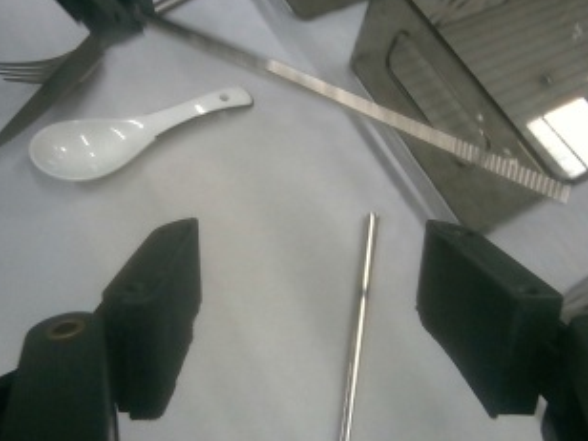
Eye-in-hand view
From the camera's point of view, is the spot at pixel (170, 180) more than 53 centimetres away?
no
Find out if the spot at pixel (25, 287) is farther than 30 centimetres from the camera
no
Say the depth of the spot at pixel (373, 209). Roughly is fine. Write numbers in words.
twenty-six centimetres
Give me the depth of the spot at pixel (459, 329). Roughly is fine. Write numbers in words.
nine centimetres
Can you tell how far the spot at pixel (510, 151) is from the camera? Roughly is fine. Write numbers in words.
twenty centimetres
Say the depth of the spot at pixel (237, 342). Roughly is fine. Write numbers in words.
twenty-two centimetres
The spot at pixel (20, 105) — depth? Roughly is fine. Write numbers in words.
twenty-five centimetres
